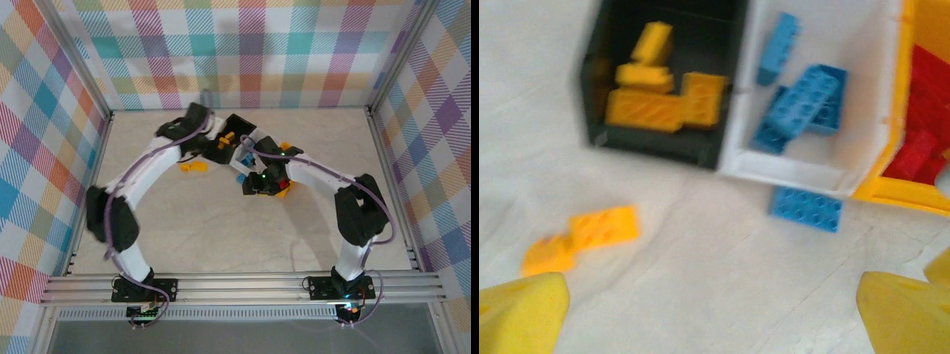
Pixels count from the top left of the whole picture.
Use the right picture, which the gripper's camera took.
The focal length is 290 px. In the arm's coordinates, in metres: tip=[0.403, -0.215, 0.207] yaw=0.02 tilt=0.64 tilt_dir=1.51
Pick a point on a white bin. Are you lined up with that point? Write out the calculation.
White bin: pixel (788, 176)
Where the gripper would land if lowered vertically: (699, 251)
Error right in the image ≈ 0.077 m
Error up in the image ≈ 0.065 m
Image right, in the arm's axes = (cos(yaw), sin(yaw)) = (cos(0.02), sin(0.02)) = (1.000, 0.020)
Image up, in the arm's axes = (-sin(yaw), cos(yaw)) = (-0.020, 1.000)
Move = error right × image right + error up × image up = 0.077 × (1.000, 0.020) + 0.065 × (-0.020, 1.000) = (0.076, 0.067) m
Target = tip + move = (0.403, -0.215) + (0.076, 0.067) = (0.479, -0.148) m
Distance to move = √(0.076² + 0.067²) = 0.101 m
Lined up (within 0.02 m)? 0.101 ≥ 0.02, so no
